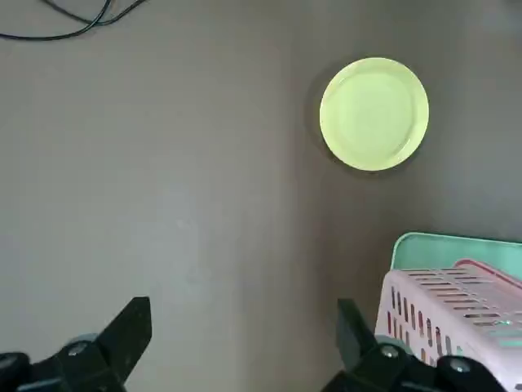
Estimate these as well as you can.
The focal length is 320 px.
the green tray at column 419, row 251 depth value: 57.4 cm
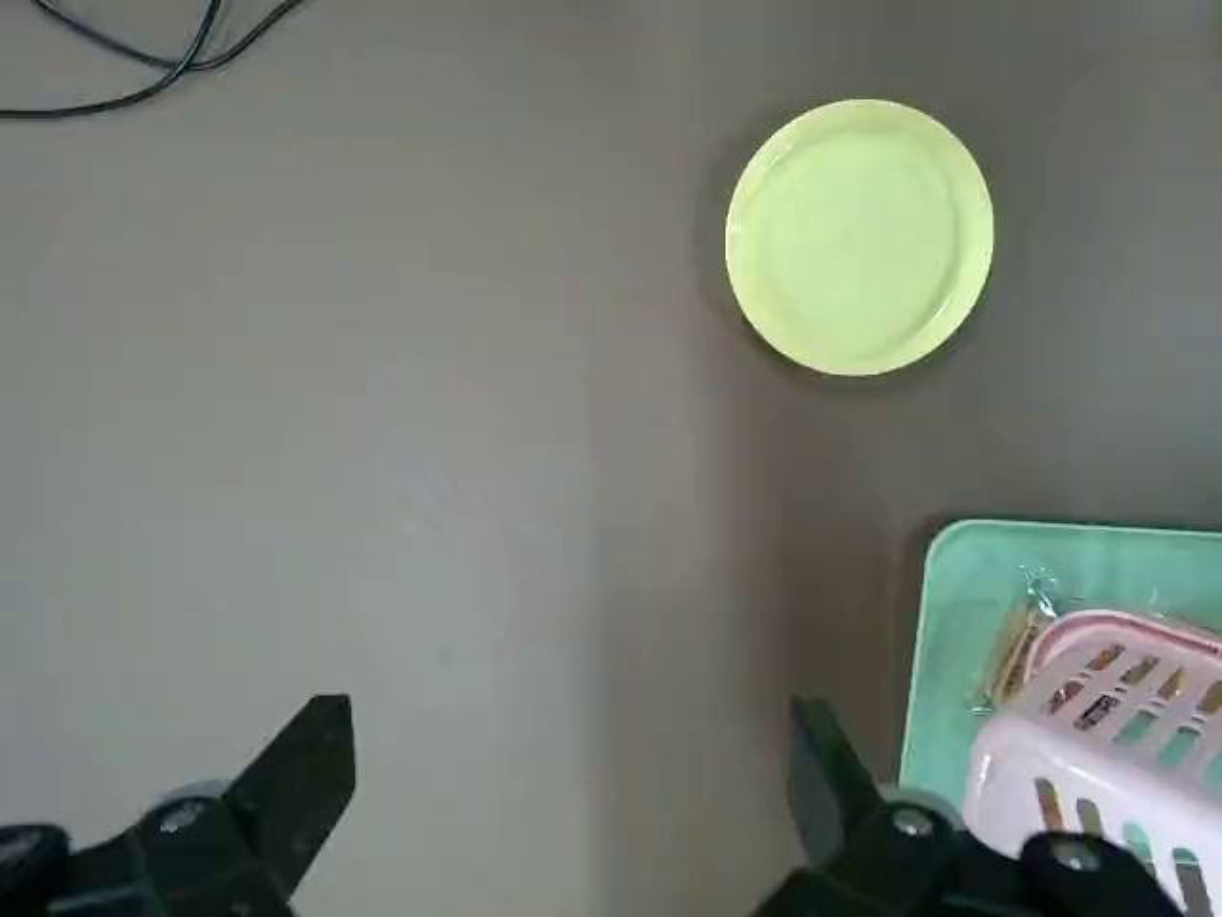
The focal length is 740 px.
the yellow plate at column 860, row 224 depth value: 52.3 cm
